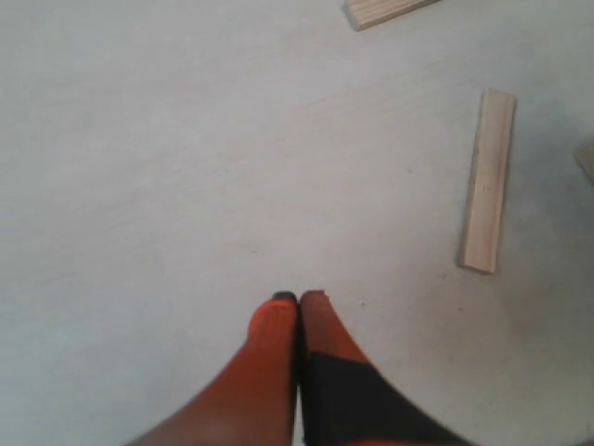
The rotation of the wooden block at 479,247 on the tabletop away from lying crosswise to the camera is 75°.
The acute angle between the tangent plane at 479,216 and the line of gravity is 88°.
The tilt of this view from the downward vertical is 17°.
